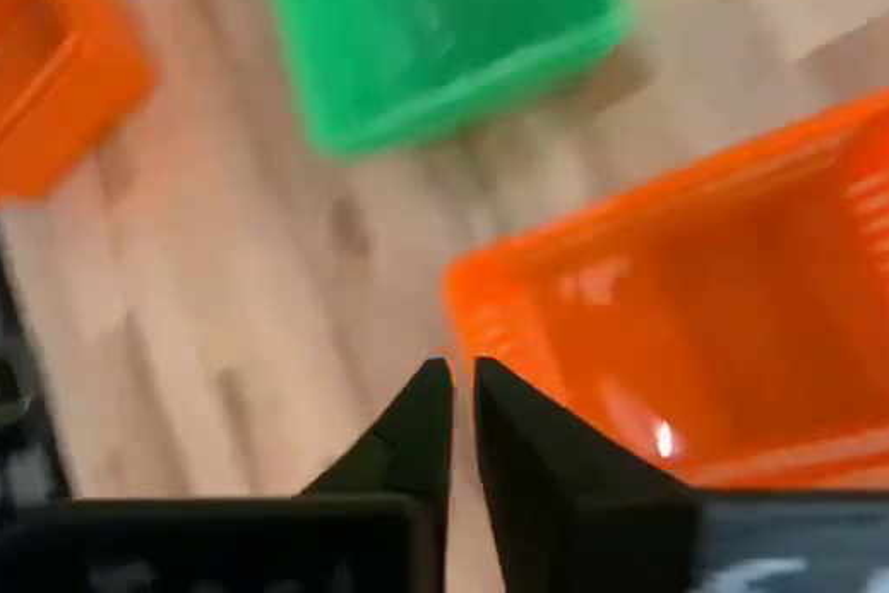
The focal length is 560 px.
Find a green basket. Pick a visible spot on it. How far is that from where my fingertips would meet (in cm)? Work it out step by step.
Where the fingertips would meet: pixel (462, 381), depth ≈ 10.9 cm
Green basket: pixel (422, 52), depth ≈ 25.2 cm
Ahead = object depth - fingertip depth = 25.2 - 10.9 = 14.3 cm
Right of the fingertips ≈ -0.4 cm
Down from the fingertips ≈ -12.5 cm
Straight-line distance = sqrt(ahead^2 + right^2 + down^2) = sqrt(14.3^2 + (-0.4)^2 + (-12.5)^2) = 19.0 cm
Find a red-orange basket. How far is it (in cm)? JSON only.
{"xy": [11, 72], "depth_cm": 33.4}
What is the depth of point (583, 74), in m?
0.231
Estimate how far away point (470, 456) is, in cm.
25.1
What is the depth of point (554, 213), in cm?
23.6
